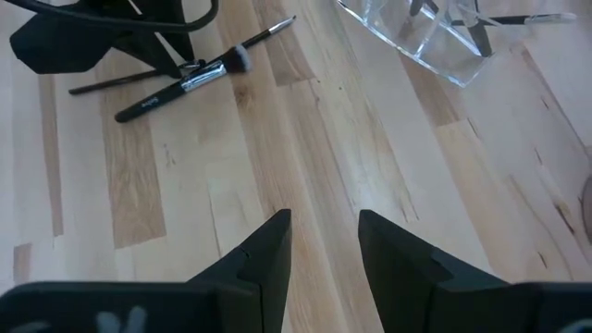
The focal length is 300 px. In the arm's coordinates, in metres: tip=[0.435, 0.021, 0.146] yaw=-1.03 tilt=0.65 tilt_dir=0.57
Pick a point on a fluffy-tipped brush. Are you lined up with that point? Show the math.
Fluffy-tipped brush: pixel (233, 63)
Spot straight below the gripper: (312, 241)
Error right in the picture ≈ -0.080 m
Error up in the picture ≈ 0.178 m
Picture right, in the arm's axes = (cos(yaw), sin(yaw)) = (cos(-1.03), sin(-1.03)) = (0.515, -0.857)
Picture up, in the arm's axes = (-sin(yaw), cos(yaw)) = (0.857, 0.515)
Move = error right · picture right + error up · picture up = -0.080 · (0.515, -0.857) + 0.178 · (0.857, 0.515) = (0.111, 0.160) m
Goal = tip + move = (0.435, 0.021) + (0.111, 0.160) = (0.546, 0.181) m
Distance to move = √(0.111² + 0.160²) = 0.195 m
Lined up (within 0.02 m)? 0.195 ≥ 0.02, so no
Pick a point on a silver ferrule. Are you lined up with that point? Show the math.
Silver ferrule: pixel (215, 70)
Spot straight below the gripper: (312, 241)
Error right in the picture ≈ -0.098 m
Error up in the picture ≈ 0.167 m
Picture right, in the arm's axes = (cos(yaw), sin(yaw)) = (cos(-1.03), sin(-1.03)) = (0.515, -0.857)
Picture up, in the arm's axes = (-sin(yaw), cos(yaw)) = (0.857, 0.515)
Move = error right · picture right + error up · picture up = -0.098 · (0.515, -0.857) + 0.167 · (0.857, 0.515) = (0.093, 0.170) m
Goal = tip + move = (0.435, 0.021) + (0.093, 0.170) = (0.528, 0.191) m
Distance to move = √(0.093² + 0.170²) = 0.194 m
Lined up (within 0.02 m)? 0.194 ≥ 0.02, so no
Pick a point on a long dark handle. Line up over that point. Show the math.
Long dark handle: pixel (173, 92)
Spot straight below the gripper: (312, 241)
Error right in the picture ≈ -0.137 m
Error up in the picture ≈ 0.142 m
Picture right, in the arm's axes = (cos(yaw), sin(yaw)) = (cos(-1.03), sin(-1.03)) = (0.515, -0.857)
Picture up, in the arm's axes = (-sin(yaw), cos(yaw)) = (0.857, 0.515)
Move = error right · picture right + error up · picture up = -0.137 · (0.515, -0.857) + 0.142 · (0.857, 0.515) = (0.051, 0.191) m
Goal = tip + move = (0.435, 0.021) + (0.051, 0.191) = (0.486, 0.212) m
Distance to move = √(0.051² + 0.191²) = 0.198 m
Lined up to begin with (within 0.02 m)? 0.198 ≥ 0.02, so no
